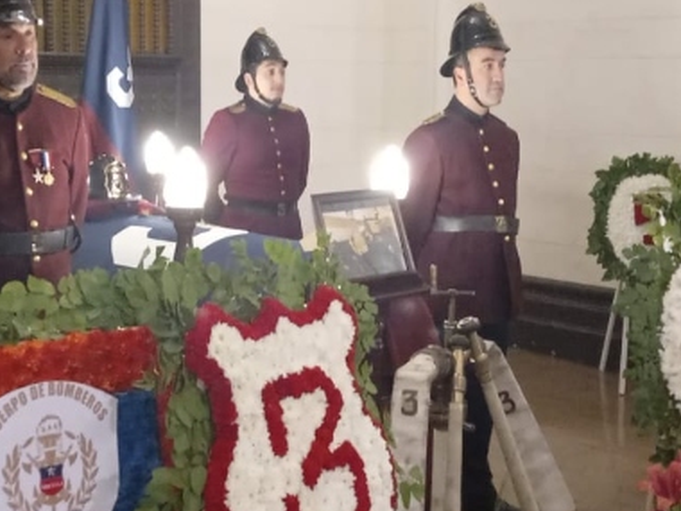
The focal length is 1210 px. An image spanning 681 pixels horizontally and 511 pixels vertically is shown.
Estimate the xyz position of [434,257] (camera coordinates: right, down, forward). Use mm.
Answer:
(317, 7, 4102)

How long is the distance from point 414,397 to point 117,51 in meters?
3.20

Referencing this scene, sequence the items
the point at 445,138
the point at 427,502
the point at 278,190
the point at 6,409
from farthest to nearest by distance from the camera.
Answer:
the point at 278,190 → the point at 445,138 → the point at 427,502 → the point at 6,409

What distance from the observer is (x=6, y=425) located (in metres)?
1.75

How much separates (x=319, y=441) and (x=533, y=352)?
15.8 ft

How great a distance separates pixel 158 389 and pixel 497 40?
2.36m

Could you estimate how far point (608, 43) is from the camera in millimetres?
6326

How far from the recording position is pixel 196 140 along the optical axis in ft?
21.1

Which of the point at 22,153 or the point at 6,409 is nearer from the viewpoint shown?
the point at 6,409

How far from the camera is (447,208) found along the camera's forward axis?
4.10m

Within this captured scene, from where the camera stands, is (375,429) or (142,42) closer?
(375,429)

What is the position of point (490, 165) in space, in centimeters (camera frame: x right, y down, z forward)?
(50, -30, 408)

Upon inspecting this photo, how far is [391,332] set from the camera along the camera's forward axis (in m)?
3.12

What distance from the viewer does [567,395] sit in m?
5.66

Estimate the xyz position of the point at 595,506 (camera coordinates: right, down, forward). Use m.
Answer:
(0.85, 0.84, 4.04)

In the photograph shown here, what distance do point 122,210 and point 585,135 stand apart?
3264 millimetres

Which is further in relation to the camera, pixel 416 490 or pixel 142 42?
pixel 142 42

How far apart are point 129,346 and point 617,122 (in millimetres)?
4817

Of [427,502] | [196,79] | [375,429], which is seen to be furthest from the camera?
[196,79]

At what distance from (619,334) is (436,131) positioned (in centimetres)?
254

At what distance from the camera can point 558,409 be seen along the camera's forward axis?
212 inches

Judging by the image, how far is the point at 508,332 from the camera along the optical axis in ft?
13.9

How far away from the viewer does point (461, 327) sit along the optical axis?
97.9 inches
